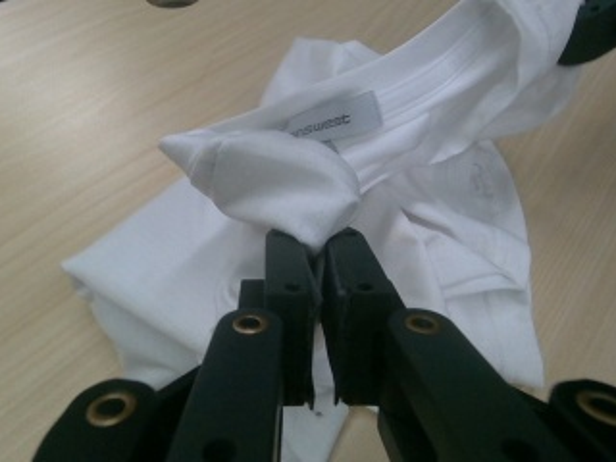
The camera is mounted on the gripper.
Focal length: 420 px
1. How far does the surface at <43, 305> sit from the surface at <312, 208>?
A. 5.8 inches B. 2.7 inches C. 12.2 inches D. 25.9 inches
A. 5.8 inches
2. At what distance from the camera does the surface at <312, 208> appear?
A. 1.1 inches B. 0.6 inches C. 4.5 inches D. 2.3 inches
C. 4.5 inches
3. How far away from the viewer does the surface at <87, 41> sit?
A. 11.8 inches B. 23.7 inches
A. 11.8 inches
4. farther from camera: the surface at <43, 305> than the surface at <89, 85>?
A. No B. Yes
A. No
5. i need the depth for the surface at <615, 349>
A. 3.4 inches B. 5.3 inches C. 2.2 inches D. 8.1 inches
D. 8.1 inches
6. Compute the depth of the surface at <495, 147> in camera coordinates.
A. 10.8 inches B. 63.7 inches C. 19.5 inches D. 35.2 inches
A. 10.8 inches
